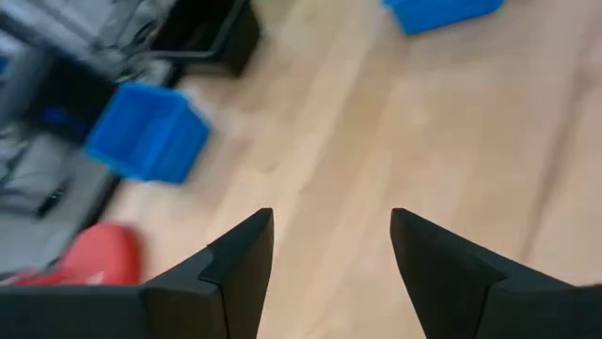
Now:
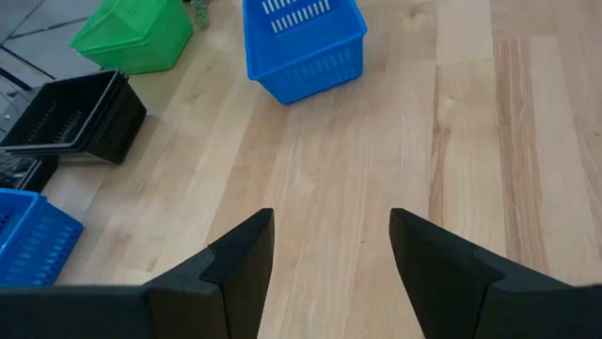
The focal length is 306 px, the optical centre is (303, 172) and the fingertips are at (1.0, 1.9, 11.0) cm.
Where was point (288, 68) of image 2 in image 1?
out of view
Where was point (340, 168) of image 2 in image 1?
[461, 106]
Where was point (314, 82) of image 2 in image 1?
[445, 12]
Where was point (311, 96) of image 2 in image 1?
[439, 28]
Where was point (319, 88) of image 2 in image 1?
[449, 19]
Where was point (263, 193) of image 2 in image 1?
[377, 121]
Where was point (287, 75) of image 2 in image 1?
[419, 3]
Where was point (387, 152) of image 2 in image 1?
[515, 95]
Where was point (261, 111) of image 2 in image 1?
[382, 39]
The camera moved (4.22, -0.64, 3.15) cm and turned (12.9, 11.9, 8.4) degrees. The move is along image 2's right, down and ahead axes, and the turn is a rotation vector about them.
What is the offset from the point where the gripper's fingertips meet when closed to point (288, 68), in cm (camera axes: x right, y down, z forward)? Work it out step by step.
Same point in image 1: out of view, so can't triangulate
Depth by eye ≈ 27.3 cm
Right of the camera = (x - centre x) × depth / focal length = (288 - 303) × 27.3 / 306 = -1.3 cm
Down from the camera = (y - centre y) × depth / focal length = (68 - 172) × 27.3 / 306 = -9.3 cm
From the fingertips = (right, down, depth) - fingertips = (-1.3, -9.3, 27.3) - (1.0, 1.9, 11.0) = (-2.3, -11.2, 16.3) cm
Is that point where the fingertips would close? no
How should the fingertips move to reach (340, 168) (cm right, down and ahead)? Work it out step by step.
Same point in image 1: (461, 106)
Lens distortion: small
With the camera's turn undone = (461, 106) rotated by (-12.9, -11.9, -8.4) degrees = (379, 163)
Shift in x = 379 - 340 = 39 px
Pixels from centre = 379 - 303 = 76 px
Depth = (focal length × move right - pixels from centre × move ahead) / shift = (306 × 4.22 - 76 × 3.15) / 39 = (1291.32 - 239.4) / 39 = 1051.92 / 39 = 27.0 cm
Right of the camera = (x - centre x) × depth / focal length = (340 - 303) × 27.0 / 306 = 3.3 cm
Down from the camera = (y - centre y) × depth / focal length = (168 - 172) × 27.0 / 306 = -0.4 cm
From the fingertips = (right, down, depth) - fingertips = (3.3, -0.4, 27.0) - (1.0, 1.9, 11.0) = (2.3, -2.3, 16.0) cm
Is that point where the fingertips would close? no
